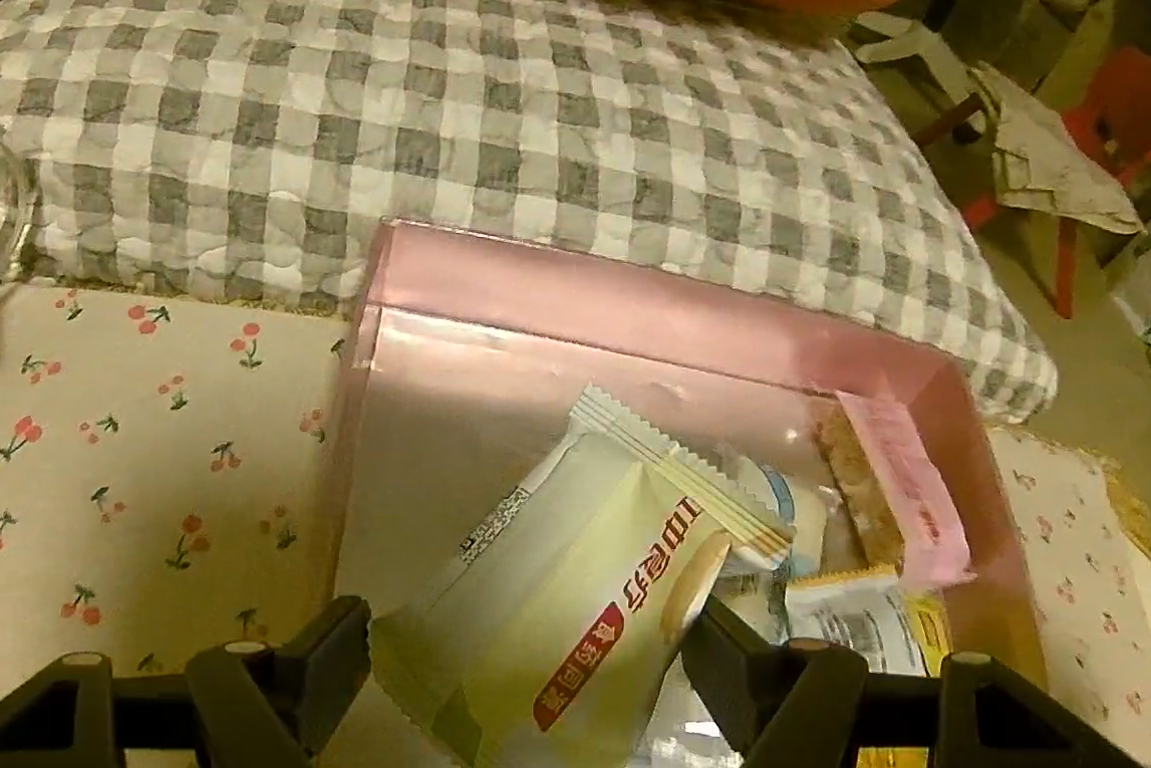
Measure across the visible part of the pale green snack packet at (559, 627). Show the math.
True size ≈ 7.8 cm
Edges: (445, 751), (711, 464)
Size in pixels = sqrt((711 - 445)^2 + (751 - 464)^2) = 391 px
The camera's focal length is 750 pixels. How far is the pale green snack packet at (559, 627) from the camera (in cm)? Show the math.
Depth = focal length * true size / size in pixels = 750 * 7.8 / 391 = 15.0 cm
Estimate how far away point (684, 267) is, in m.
0.282
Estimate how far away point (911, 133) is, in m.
1.303
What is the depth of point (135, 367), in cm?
24.0
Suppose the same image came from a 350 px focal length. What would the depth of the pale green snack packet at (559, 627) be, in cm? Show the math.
Depth = focal length * true size / size in pixels = 350 * 7.8 / 391 = 7.0 cm
